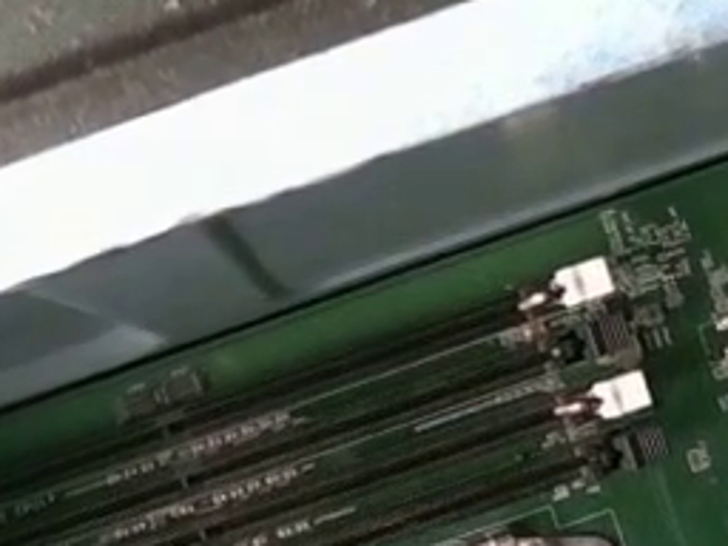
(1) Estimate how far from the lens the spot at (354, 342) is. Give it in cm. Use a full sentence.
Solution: Along the camera's viewing axis, the spot at (354, 342) is 21.1cm out.
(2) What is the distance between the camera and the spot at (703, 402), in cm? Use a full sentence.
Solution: The spot at (703, 402) appears at a camera distance of 21.0cm.
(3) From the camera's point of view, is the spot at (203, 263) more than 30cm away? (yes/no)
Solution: No.
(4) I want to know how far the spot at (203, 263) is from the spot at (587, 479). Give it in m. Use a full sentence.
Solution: The direct distance between the spot at (203, 263) and the spot at (587, 479) works out to 0.098m.
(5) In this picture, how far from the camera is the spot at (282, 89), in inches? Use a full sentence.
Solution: The spot at (282, 89) has a depth from the camera of 2.6in.
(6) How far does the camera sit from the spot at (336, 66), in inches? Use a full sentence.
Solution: The spot at (336, 66) has a depth from the camera of 2.6in.
